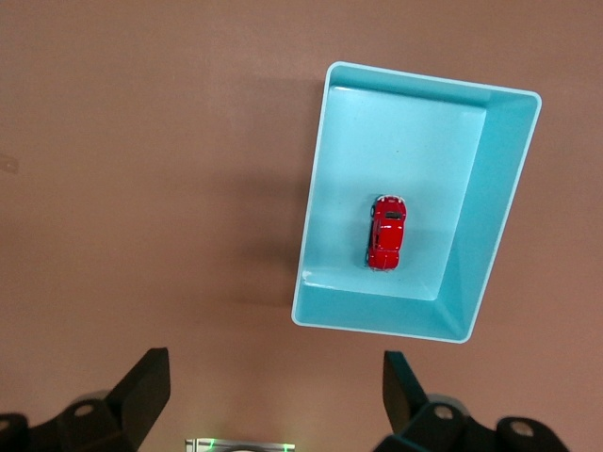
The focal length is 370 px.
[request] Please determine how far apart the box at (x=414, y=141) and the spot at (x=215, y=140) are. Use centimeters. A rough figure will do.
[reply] 27
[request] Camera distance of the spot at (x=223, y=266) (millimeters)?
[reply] 556
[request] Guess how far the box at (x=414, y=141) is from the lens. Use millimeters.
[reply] 505
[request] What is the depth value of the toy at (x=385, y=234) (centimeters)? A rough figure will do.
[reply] 50
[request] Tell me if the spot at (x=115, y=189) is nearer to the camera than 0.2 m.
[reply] no
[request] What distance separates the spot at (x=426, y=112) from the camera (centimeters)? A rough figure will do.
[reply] 49
